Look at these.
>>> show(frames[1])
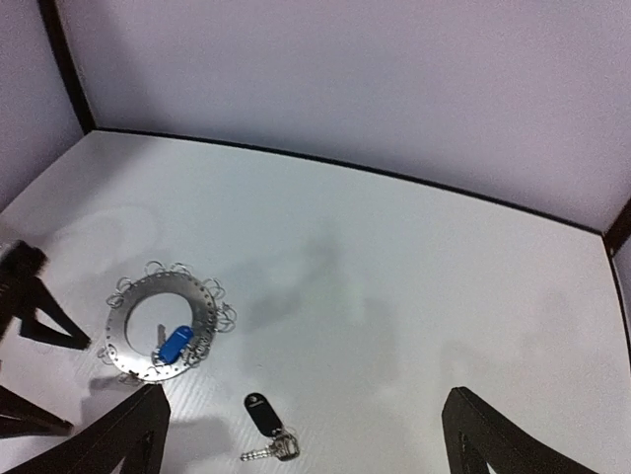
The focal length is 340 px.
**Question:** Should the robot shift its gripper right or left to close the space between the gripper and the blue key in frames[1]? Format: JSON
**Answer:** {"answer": "left"}

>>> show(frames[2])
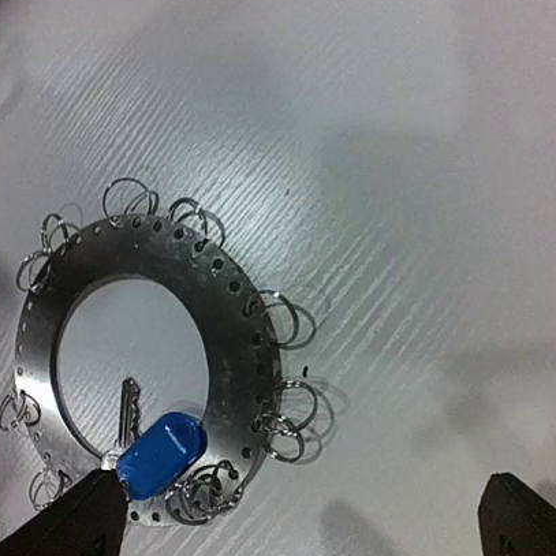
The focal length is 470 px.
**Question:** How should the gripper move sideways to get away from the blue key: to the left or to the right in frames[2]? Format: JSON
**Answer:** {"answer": "right"}

